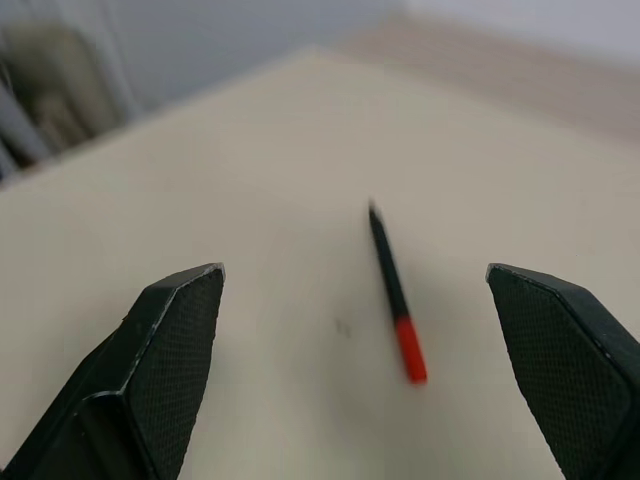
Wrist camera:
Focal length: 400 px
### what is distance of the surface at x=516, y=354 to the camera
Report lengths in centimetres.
9.0 centimetres

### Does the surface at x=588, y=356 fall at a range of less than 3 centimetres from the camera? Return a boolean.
false

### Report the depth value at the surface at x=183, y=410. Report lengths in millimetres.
74 millimetres

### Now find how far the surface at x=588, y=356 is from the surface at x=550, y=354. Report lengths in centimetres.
1.1 centimetres

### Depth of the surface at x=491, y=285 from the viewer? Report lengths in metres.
0.102 metres

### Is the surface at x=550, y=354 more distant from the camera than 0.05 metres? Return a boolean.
true

